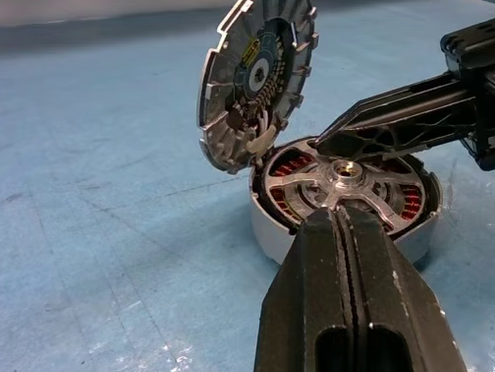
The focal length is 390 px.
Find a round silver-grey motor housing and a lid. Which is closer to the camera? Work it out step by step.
Round silver-grey motor housing: at (296, 181), depth ~ 17.7 cm
Lid: at (256, 71), depth ~ 15.6 cm
Depths: 15.6 < 17.7
Answer: lid
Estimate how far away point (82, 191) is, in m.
0.211
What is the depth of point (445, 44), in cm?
17.3
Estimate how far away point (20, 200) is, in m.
0.201
